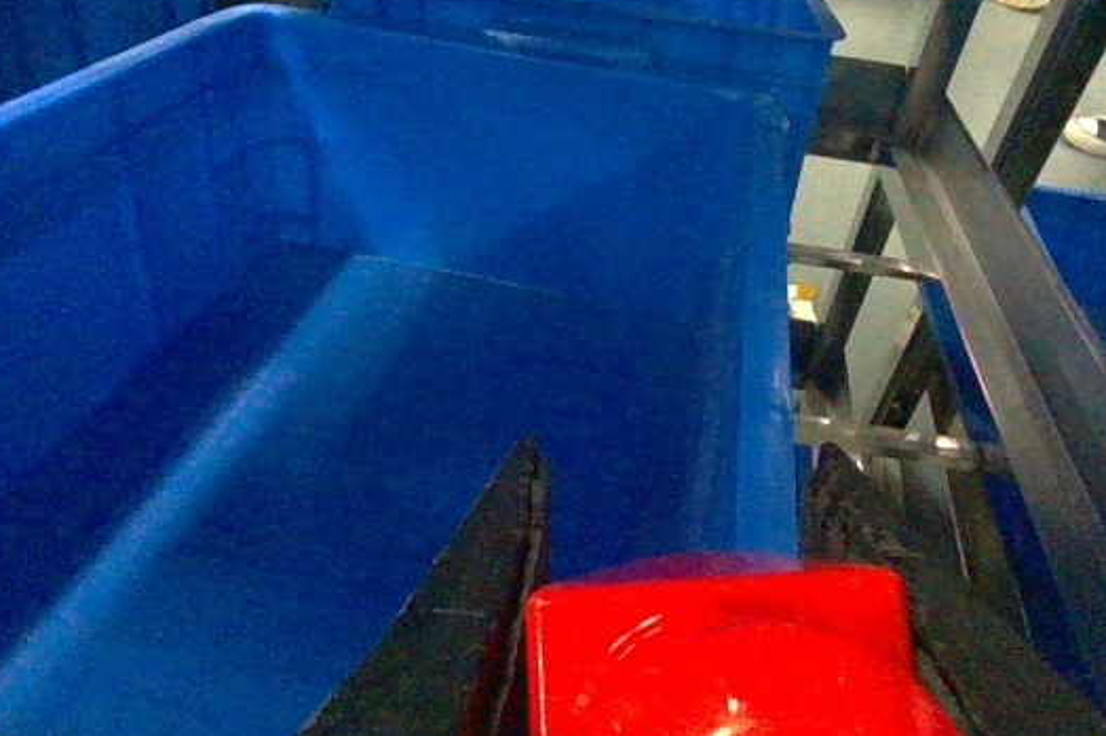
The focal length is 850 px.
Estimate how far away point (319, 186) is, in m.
0.550
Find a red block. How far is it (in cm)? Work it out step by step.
Pixel: (720, 665)
Edges: (526, 659), (914, 659)
Apparent size = 914 − 526 = 388 px
Physical size ≈ 3.1 cm
Distance = focal length × physical size / apparent size = 850 × 3.1 / 388 = 6.8 cm
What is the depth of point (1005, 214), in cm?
66.0
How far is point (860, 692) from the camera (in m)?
0.063
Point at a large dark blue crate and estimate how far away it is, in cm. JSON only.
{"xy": [119, 235], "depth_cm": 41.0}
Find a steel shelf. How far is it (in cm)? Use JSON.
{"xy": [1050, 363], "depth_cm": 53.6}
